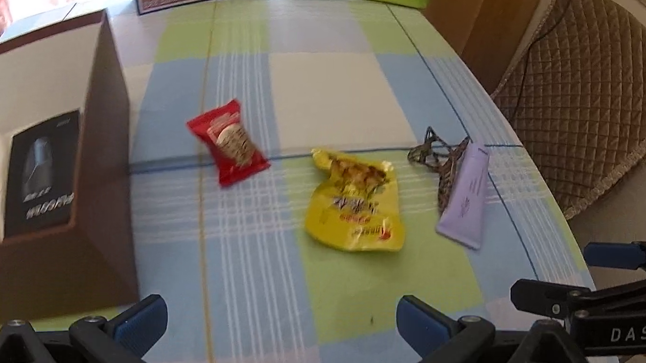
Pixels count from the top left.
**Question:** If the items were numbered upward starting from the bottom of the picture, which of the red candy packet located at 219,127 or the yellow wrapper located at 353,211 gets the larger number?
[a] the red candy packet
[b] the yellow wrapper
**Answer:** a

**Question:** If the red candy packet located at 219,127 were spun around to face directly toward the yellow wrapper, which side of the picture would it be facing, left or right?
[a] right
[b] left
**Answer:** a

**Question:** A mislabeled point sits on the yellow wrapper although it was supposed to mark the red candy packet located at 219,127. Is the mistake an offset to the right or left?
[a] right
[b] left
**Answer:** a

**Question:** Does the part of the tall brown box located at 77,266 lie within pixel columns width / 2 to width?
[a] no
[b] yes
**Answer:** a

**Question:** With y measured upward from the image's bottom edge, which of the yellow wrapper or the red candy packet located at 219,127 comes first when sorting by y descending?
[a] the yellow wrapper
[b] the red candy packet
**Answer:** b

